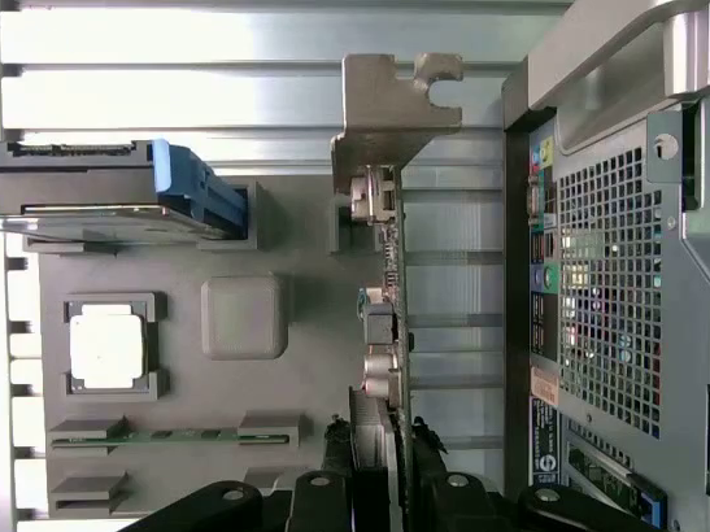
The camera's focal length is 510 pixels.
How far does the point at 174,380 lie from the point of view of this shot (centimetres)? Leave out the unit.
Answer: 25.0
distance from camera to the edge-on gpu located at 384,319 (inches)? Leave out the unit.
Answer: 5.7
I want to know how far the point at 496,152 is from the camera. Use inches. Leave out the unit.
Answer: 10.4
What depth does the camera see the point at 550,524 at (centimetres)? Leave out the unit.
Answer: 9.3
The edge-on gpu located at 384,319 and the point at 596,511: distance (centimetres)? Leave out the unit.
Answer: 7.1
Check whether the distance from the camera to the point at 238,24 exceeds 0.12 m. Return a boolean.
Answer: true
